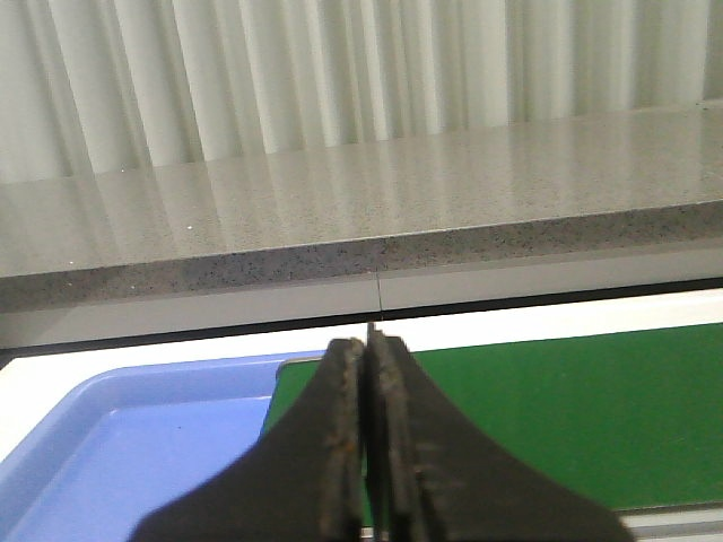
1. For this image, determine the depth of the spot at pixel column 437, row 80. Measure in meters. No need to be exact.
1.04 meters.
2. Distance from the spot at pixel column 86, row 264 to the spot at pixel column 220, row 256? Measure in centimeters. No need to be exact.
15 centimeters.
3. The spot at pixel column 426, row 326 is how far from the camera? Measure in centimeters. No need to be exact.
56 centimeters.
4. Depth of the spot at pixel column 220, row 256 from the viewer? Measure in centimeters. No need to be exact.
57 centimeters.
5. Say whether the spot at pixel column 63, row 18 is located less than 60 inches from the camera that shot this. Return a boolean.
True
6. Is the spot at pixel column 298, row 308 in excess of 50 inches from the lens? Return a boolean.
False
